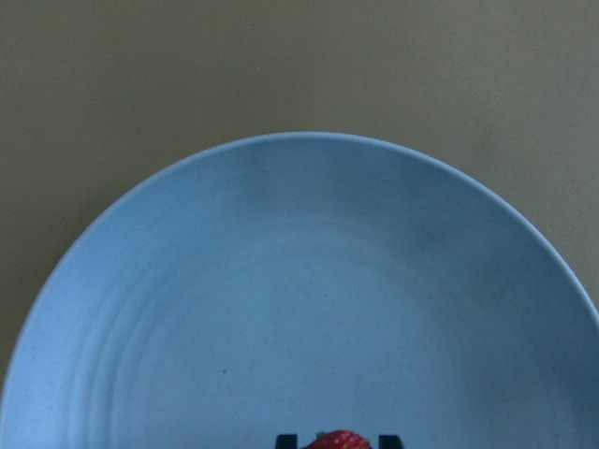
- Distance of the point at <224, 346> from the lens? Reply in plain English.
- It's roughly 7.3in from the lens.
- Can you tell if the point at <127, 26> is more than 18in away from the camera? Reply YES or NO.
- NO
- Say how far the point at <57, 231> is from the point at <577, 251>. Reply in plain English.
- It's about 9.1in.
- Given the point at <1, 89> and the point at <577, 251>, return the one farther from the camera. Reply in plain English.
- The point at <1, 89>.
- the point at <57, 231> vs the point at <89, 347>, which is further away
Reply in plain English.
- The point at <57, 231> is farther.
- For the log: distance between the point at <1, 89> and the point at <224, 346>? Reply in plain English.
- Approximately 6.8in.
